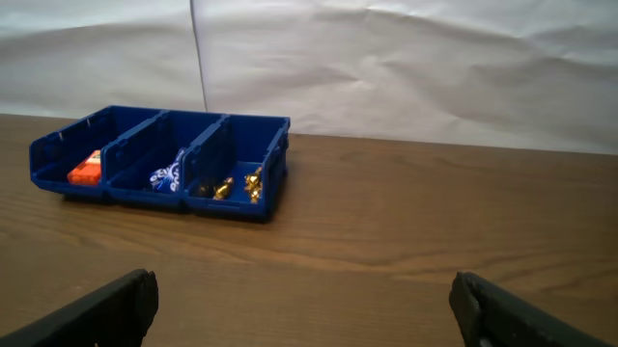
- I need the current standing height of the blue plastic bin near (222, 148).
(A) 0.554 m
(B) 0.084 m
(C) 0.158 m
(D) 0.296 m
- B
